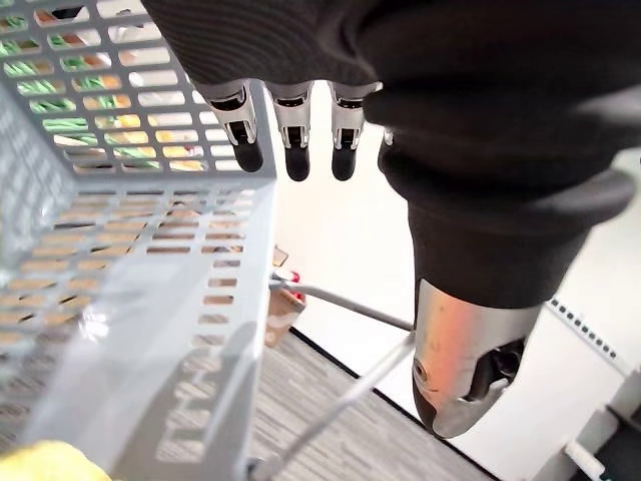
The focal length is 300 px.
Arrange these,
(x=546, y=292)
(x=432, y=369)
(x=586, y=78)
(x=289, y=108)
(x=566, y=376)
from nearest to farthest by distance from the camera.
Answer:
(x=586, y=78)
(x=546, y=292)
(x=432, y=369)
(x=289, y=108)
(x=566, y=376)

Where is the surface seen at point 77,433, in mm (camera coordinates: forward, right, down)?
(126, -105, 77)

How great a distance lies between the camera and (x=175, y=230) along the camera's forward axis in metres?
0.244

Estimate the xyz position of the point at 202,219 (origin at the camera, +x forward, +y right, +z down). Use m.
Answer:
(0.251, -0.104, -0.025)

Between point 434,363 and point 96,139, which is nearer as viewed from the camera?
point 434,363

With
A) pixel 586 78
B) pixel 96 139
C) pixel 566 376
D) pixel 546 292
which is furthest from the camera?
pixel 566 376

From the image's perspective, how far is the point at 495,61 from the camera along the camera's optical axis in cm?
4.6

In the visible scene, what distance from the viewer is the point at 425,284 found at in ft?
0.295

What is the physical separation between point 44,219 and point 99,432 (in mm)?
218

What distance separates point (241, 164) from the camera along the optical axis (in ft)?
0.607

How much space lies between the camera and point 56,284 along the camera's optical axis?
221 mm

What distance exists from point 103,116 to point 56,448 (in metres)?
0.244

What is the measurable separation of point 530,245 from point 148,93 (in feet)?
0.881

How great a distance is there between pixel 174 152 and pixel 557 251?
291 millimetres

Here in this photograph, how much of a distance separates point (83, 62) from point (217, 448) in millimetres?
271

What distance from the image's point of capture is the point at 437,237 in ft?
0.252

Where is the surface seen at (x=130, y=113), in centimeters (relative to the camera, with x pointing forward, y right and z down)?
(24.1, -15.7, -10.8)

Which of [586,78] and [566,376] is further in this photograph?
[566,376]

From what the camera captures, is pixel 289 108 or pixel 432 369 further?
pixel 289 108

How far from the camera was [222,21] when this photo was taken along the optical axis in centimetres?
6.8

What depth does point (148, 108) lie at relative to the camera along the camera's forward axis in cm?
23.9

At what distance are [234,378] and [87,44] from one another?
246mm

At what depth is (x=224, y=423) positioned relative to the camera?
0.128m
